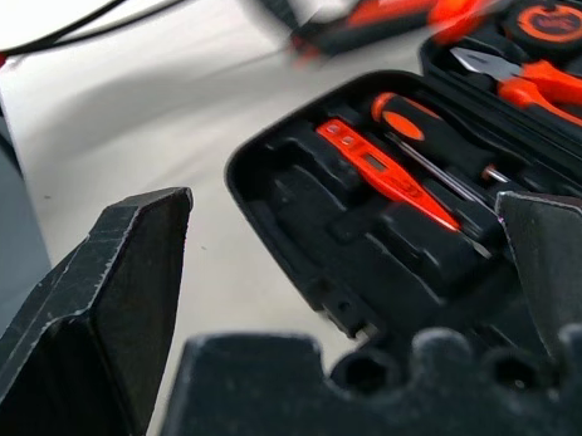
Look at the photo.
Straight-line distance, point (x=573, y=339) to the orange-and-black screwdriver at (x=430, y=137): 22.4 cm.
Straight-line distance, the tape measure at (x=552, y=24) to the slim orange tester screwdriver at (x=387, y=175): 15.9 cm.
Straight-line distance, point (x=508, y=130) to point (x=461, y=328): 11.0 cm.
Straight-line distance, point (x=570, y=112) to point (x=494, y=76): 4.7 cm.
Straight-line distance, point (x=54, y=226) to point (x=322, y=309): 18.1 cm.
